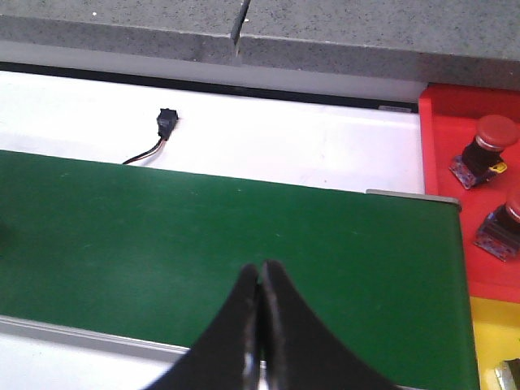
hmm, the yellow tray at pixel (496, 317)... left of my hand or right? right
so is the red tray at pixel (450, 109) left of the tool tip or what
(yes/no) no
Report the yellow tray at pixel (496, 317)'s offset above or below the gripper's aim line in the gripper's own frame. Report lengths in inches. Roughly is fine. down by 6
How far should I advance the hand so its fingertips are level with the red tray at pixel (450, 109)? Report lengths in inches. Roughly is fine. 15
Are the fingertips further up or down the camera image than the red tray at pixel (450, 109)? down
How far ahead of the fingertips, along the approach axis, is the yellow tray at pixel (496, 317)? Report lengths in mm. 183
